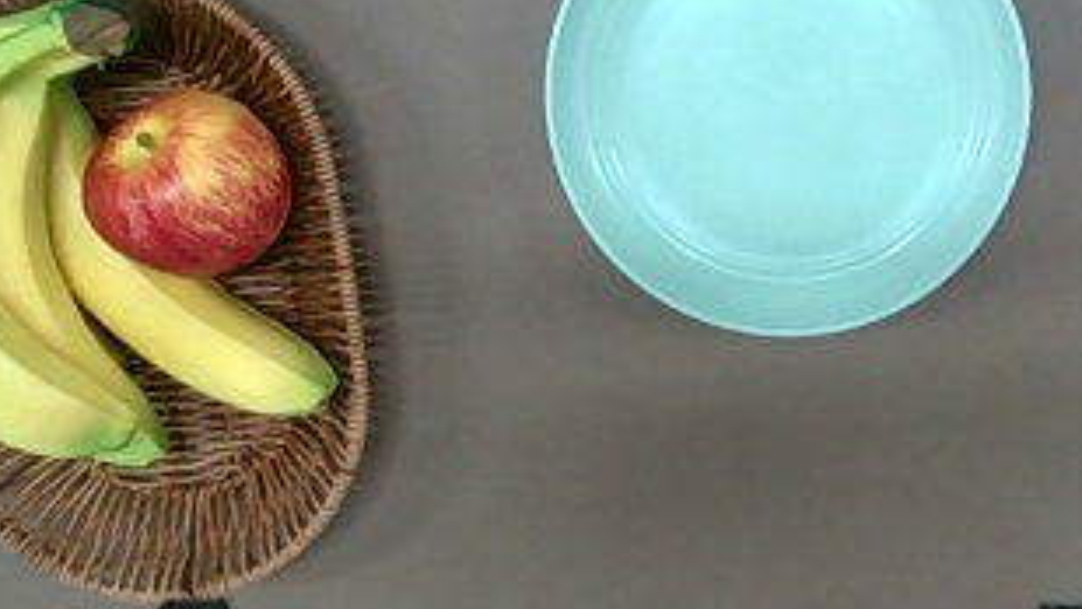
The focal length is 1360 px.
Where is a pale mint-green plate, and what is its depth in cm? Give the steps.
Pixel: (789, 85)
Edges: (548, 94), (1027, 94)
Apparent size = 1027 - 548 = 479 px
Real size ~ 19.5 cm
Depth = focal length * real size / apparent size = 1360 * 19.5 / 479 = 55.4 cm
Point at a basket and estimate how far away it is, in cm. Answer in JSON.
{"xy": [243, 491], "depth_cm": 59.9}
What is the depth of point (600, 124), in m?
0.57
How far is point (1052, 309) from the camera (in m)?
0.58
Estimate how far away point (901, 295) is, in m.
0.56
